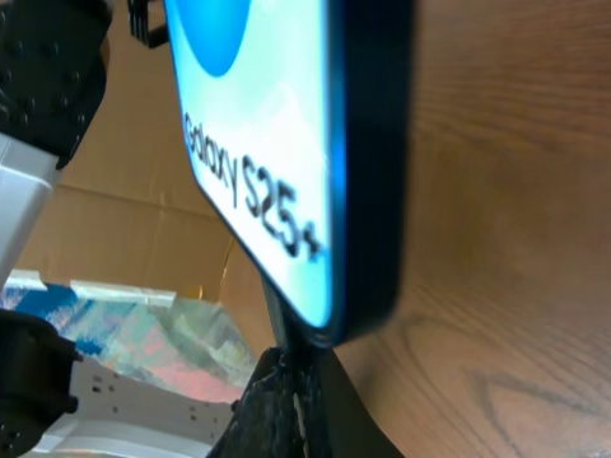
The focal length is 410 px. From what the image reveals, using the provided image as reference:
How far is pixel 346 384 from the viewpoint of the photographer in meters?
0.074

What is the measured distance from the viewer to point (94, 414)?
33.9cm

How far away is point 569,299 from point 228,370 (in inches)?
36.97

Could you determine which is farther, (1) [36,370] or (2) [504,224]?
(2) [504,224]

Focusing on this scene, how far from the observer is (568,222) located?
13.56 inches

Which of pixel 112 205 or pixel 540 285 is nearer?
pixel 540 285

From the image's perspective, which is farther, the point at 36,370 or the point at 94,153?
the point at 94,153

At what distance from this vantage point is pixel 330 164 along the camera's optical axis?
0.033m

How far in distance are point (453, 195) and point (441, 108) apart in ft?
0.367

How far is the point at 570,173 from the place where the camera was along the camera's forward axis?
0.350 meters

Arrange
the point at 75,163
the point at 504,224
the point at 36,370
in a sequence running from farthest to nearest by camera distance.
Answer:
the point at 75,163
the point at 504,224
the point at 36,370

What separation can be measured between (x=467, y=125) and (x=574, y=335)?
0.234 metres

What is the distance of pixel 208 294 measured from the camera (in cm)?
101.4

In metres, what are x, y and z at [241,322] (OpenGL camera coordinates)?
(-0.138, -0.199, -0.876)

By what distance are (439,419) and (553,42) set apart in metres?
0.373

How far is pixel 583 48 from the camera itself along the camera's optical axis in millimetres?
360

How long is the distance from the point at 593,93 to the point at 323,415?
391 millimetres

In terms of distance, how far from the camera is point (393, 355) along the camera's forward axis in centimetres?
48.2

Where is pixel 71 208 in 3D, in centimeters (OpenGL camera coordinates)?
(-47.9, 4.3, -82.2)

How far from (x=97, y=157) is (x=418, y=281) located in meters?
0.680

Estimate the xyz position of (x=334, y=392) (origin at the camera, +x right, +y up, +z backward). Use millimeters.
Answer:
(5, -28, -70)

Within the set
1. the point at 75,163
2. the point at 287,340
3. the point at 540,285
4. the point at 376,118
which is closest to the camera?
the point at 376,118

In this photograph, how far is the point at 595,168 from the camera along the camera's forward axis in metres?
0.334
